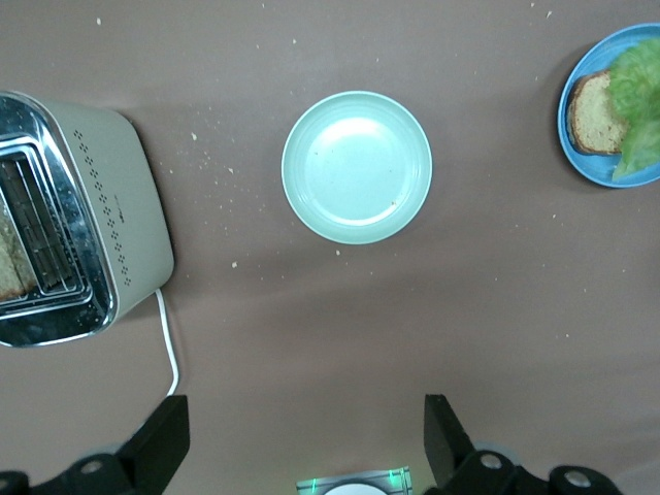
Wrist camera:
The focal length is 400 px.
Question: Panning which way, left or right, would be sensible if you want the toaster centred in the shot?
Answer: left

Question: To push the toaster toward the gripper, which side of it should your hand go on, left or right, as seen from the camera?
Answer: left

